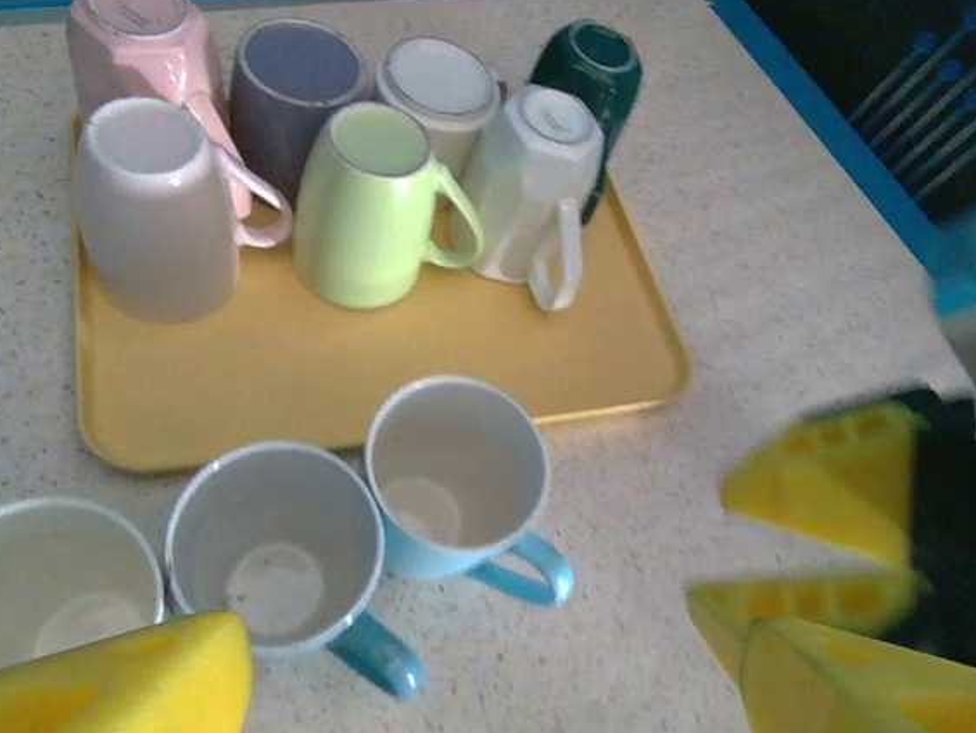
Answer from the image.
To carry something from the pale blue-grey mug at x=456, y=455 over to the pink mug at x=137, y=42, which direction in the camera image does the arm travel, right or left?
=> left
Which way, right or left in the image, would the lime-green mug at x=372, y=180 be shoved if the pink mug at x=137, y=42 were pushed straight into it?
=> right
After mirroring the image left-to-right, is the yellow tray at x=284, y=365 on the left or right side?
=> right
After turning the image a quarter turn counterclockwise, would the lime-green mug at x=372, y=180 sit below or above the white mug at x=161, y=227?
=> above
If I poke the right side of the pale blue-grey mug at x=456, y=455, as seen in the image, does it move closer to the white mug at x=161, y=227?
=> yes
